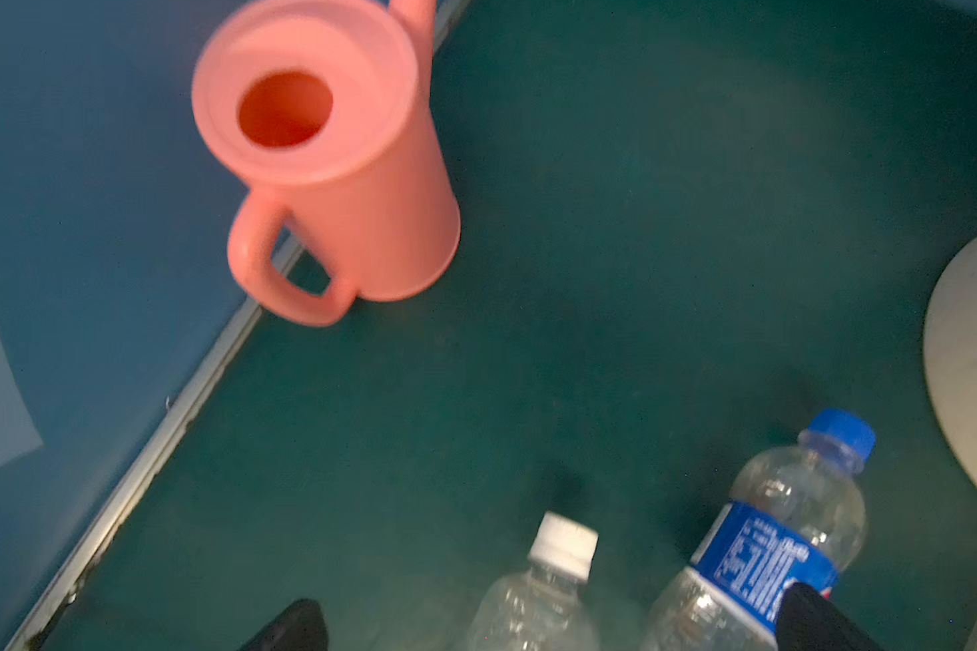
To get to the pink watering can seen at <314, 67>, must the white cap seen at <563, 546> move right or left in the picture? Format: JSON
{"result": "left"}
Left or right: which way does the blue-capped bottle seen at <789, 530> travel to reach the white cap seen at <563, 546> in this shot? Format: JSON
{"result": "left"}
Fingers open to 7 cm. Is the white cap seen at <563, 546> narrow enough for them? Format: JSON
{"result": true}
